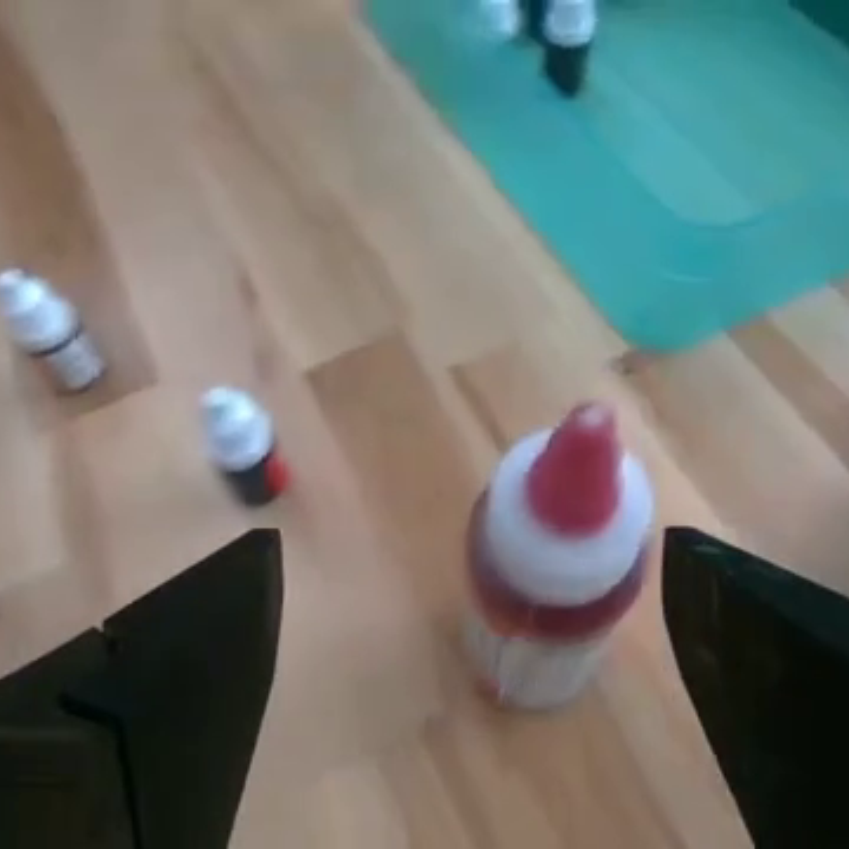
1. Please say whether the red-capped food coloring bottle near (562,520) lies to the right of the robot's hand.
yes
